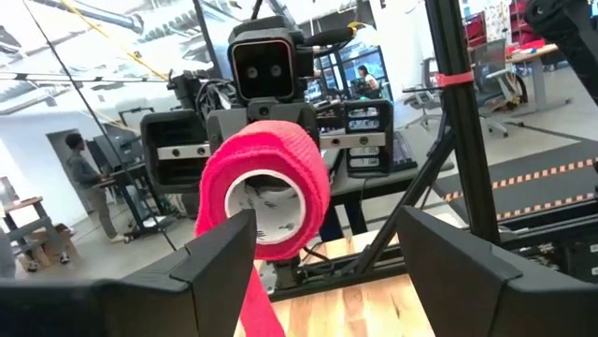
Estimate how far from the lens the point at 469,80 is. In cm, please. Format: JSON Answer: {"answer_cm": 45.2}
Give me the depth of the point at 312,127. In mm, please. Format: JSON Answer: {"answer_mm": 201}
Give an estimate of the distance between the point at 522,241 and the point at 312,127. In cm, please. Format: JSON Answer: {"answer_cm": 50.8}
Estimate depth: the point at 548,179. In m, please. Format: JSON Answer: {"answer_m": 2.346}
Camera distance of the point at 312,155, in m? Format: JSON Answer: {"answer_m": 0.117}
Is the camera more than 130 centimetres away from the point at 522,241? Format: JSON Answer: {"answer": false}
